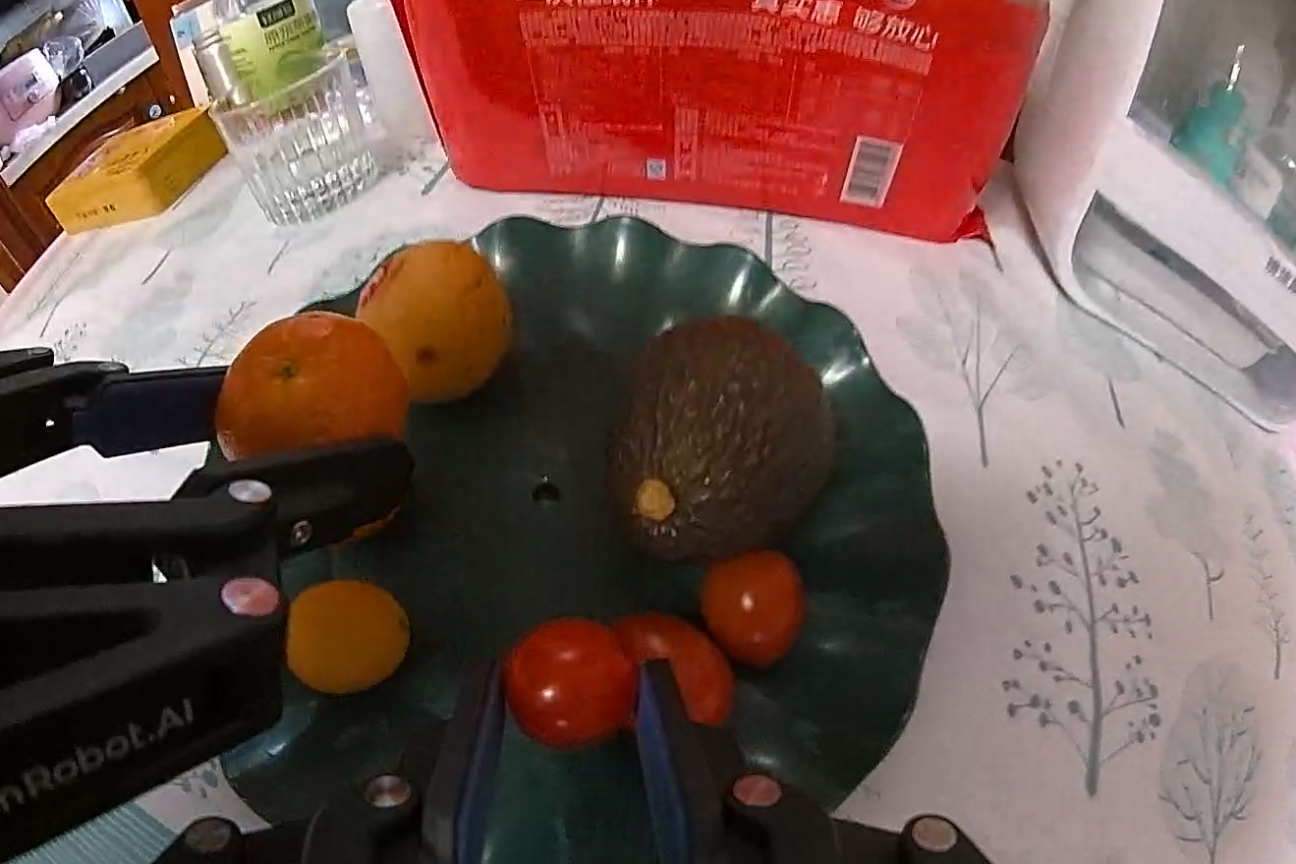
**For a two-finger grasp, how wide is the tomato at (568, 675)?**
2.5 cm.

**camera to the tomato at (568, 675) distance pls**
11.1 cm.

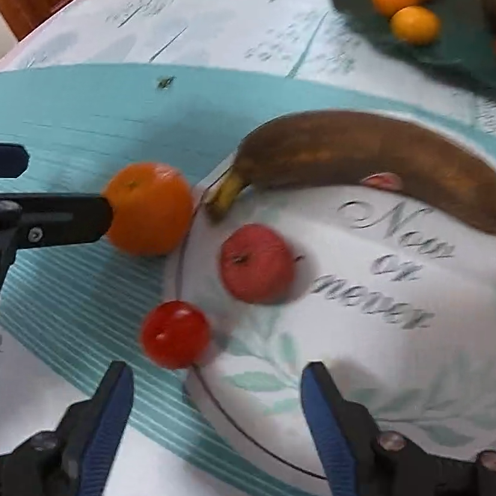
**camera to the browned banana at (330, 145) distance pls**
15.3 cm.

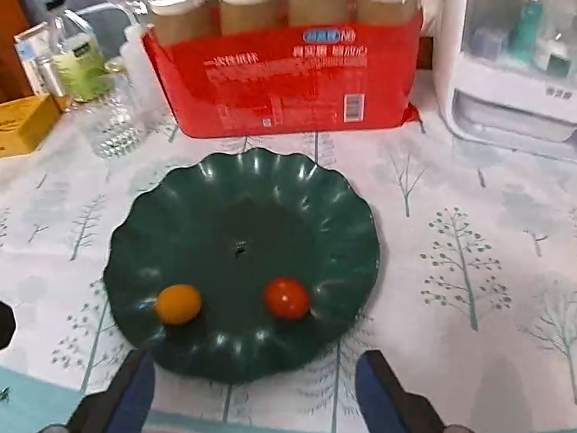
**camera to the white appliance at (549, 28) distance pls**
26.9 cm.

